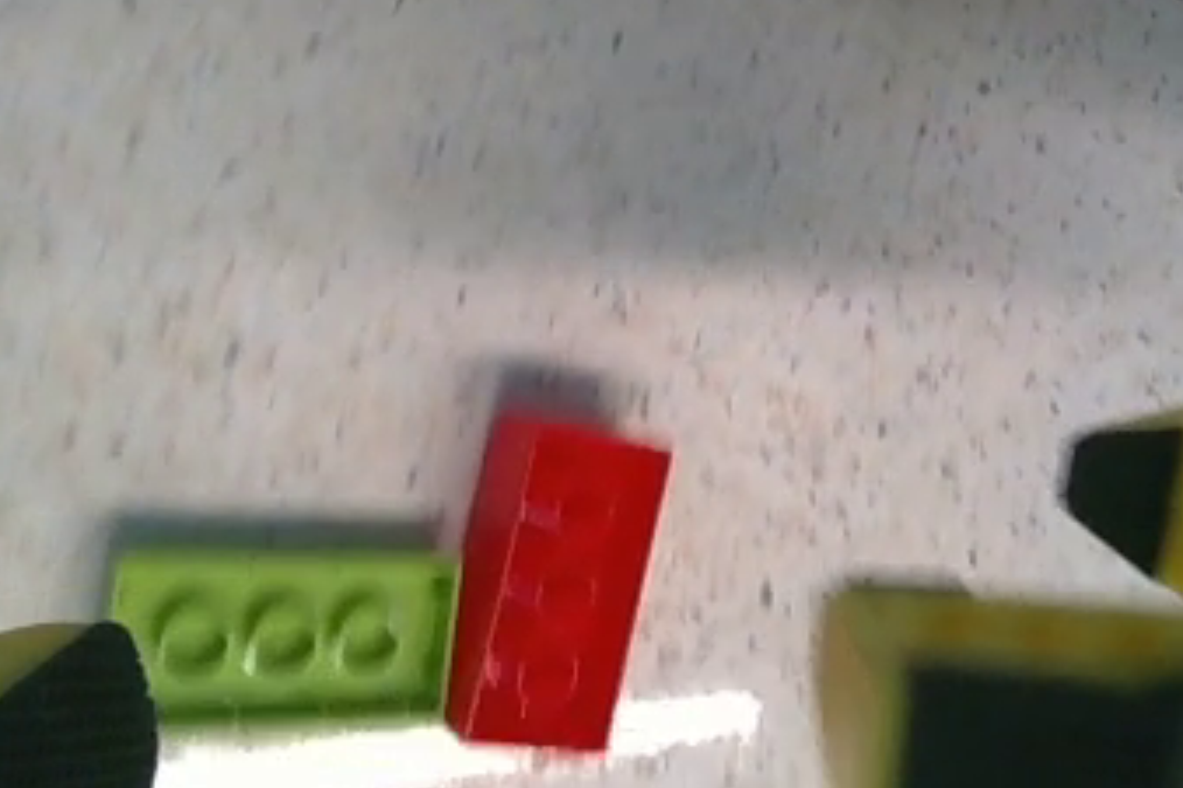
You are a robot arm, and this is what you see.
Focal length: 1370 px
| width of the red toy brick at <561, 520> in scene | 1.4 inches |
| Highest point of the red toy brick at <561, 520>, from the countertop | 1.0 inches |
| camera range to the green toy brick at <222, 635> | 9.7 inches |
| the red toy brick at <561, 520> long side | 2.5 inches |
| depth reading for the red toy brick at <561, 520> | 10.6 inches |
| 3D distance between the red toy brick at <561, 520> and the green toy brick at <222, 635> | 2.6 inches |
